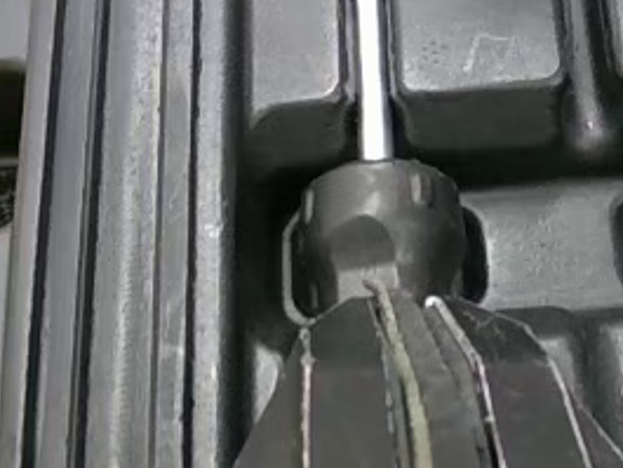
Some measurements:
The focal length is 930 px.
more distant: the surface at <393, 292> or the surface at <544, 45>: the surface at <544, 45>
the surface at <309, 172> depth (from camera): 0.117m
depth to the surface at <405, 201>: 0.103m
the surface at <518, 248> range from camera: 0.115m
range to the surface at <146, 142>: 0.112m
the surface at <544, 45> ↔ the surface at <405, 201> distance: 0.029m
